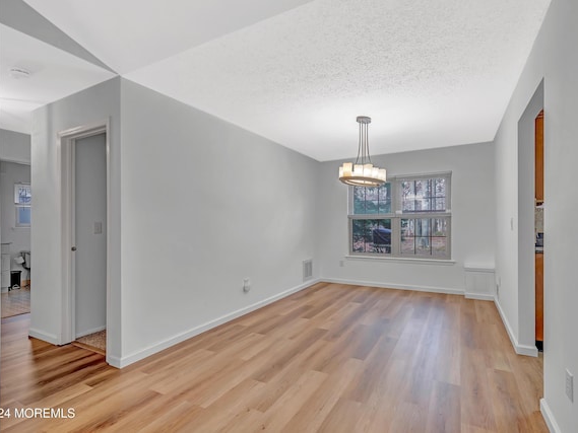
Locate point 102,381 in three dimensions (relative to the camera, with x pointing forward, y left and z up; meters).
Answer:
(2.47, 1.46, -1.30)

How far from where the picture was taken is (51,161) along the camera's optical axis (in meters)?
3.30

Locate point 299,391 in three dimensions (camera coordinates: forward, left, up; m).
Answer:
(2.28, -0.08, -1.30)

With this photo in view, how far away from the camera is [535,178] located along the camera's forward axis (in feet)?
9.51

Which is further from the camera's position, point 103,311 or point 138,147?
point 103,311

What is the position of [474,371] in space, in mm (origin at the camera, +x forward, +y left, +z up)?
(2499, -1545, -1289)

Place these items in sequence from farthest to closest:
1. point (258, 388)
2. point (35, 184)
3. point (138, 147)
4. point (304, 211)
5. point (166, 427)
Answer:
point (304, 211), point (35, 184), point (138, 147), point (258, 388), point (166, 427)

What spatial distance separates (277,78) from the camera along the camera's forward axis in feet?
9.20

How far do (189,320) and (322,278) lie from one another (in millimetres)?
3486

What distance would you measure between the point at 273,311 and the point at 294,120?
8.53 feet

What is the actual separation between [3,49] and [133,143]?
102cm

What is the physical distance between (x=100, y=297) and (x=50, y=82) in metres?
2.28

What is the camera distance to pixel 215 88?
9.94 ft

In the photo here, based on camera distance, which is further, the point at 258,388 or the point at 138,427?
the point at 258,388

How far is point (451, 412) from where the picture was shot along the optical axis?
199 centimetres

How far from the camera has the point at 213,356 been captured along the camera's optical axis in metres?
2.90

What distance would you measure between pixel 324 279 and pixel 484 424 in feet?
14.8

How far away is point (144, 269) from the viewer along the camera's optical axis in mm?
2939

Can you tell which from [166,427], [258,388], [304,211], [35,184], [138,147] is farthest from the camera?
[304,211]

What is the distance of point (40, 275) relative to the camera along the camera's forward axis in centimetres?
342

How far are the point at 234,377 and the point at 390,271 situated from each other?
13.0ft

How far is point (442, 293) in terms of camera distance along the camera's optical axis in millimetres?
5182
